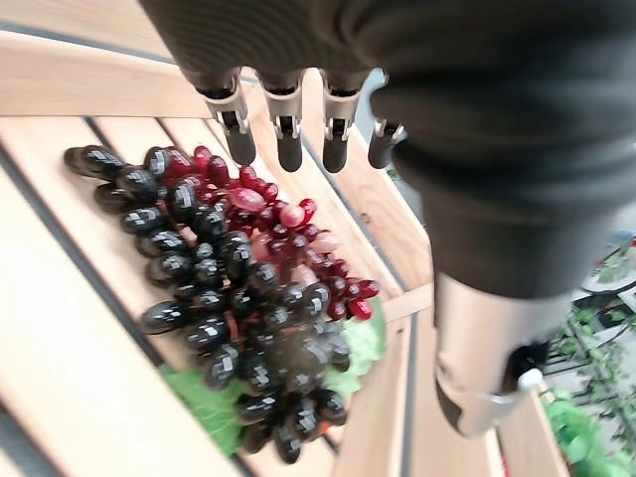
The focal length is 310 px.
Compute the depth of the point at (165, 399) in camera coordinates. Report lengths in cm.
18.1cm
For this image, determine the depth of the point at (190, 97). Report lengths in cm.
31.4cm
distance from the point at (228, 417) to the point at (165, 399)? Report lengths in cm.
4.0cm
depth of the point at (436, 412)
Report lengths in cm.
25.1cm
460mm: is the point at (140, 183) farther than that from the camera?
nope
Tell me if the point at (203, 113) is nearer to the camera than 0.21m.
nope
